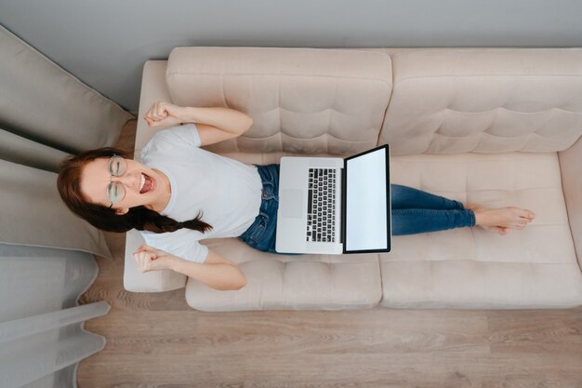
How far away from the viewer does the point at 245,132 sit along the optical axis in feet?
4.97

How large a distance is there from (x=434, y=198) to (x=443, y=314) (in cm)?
66

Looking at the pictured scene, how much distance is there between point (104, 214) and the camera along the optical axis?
1148mm

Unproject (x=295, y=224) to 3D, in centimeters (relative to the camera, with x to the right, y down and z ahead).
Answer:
(2, 12, 152)

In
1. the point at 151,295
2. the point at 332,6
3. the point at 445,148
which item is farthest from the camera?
the point at 151,295

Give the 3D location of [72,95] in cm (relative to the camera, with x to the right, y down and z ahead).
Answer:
(-91, -41, 163)

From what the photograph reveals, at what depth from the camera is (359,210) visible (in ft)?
4.72

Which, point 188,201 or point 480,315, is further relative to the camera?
point 480,315

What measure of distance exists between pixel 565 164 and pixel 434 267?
2.37ft

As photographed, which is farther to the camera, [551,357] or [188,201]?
[551,357]

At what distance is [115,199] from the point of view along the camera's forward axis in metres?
1.09

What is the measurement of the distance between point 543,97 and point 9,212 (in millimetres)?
1868

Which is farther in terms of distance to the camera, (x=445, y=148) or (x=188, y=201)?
(x=445, y=148)

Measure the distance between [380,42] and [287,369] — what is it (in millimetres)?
1503

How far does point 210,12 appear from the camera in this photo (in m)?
1.32

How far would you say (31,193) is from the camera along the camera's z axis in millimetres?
1451

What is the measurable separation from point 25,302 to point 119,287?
19.4 inches

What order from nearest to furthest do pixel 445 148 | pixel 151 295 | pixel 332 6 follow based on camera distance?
1. pixel 332 6
2. pixel 445 148
3. pixel 151 295

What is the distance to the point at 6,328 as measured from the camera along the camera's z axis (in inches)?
50.9

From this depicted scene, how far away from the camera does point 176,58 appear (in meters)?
1.32

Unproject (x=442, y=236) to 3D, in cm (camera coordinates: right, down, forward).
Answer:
(62, 18, 161)

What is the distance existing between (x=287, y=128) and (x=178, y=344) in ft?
3.85

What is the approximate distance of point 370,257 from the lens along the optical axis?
1575 millimetres
